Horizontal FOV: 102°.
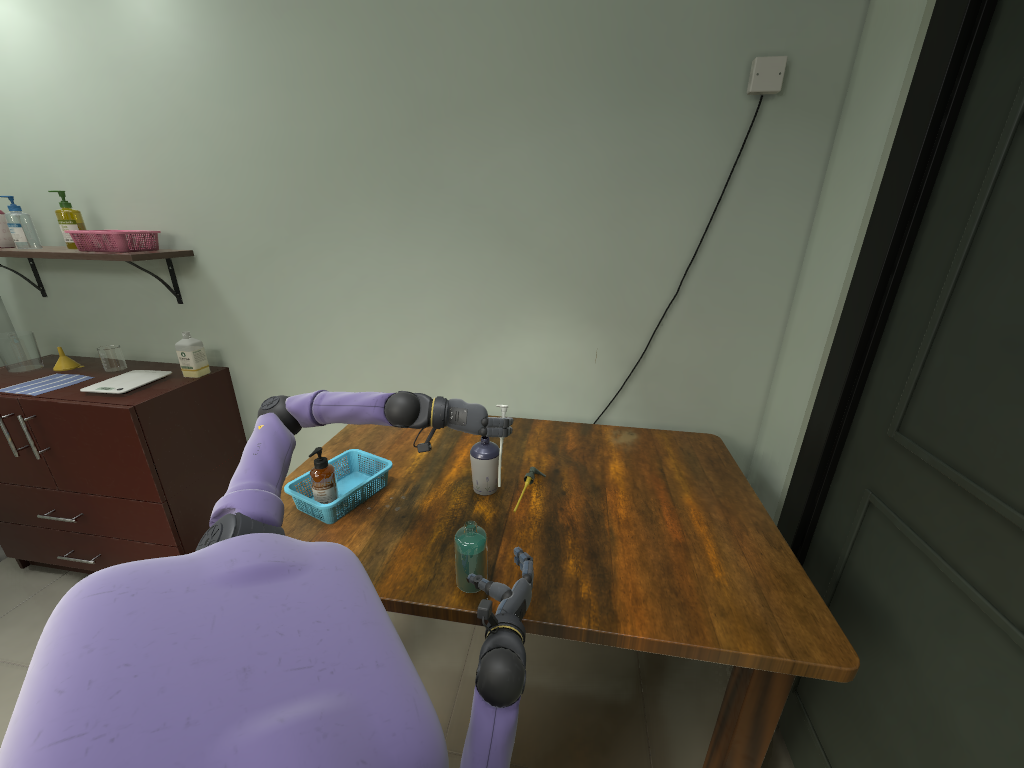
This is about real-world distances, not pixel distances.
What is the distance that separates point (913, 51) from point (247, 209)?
6.264 ft

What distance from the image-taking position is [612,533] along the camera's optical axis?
0.996 m

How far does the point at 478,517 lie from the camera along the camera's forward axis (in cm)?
104.3

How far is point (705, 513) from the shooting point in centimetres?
107.0

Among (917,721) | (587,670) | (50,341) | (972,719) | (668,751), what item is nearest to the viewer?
(972,719)

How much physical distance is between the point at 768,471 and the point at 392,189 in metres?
1.578

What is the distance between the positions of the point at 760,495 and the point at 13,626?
9.173 feet

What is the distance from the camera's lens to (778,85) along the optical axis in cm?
111.7

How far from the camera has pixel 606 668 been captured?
4.791 feet

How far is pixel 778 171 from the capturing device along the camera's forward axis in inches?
47.66

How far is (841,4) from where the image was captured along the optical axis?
106.3 centimetres

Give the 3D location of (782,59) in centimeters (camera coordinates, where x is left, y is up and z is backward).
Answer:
(-71.0, 85.1, -109.7)

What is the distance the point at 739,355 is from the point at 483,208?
988mm

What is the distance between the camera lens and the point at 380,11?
4.019 ft

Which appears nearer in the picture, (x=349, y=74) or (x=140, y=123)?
(x=349, y=74)

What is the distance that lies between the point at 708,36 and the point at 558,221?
0.603 metres

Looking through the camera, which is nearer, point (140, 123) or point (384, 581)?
point (384, 581)

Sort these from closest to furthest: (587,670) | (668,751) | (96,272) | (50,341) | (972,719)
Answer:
(972,719)
(668,751)
(587,670)
(96,272)
(50,341)

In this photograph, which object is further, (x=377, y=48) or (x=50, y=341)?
(x=50, y=341)

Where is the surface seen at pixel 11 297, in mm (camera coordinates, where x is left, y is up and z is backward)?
(2168, 375, -1811)

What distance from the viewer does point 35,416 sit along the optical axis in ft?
4.764

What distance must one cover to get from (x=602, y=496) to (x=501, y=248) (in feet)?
2.817

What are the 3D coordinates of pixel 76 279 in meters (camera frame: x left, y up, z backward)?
(1.797, 0.431, -1.725)
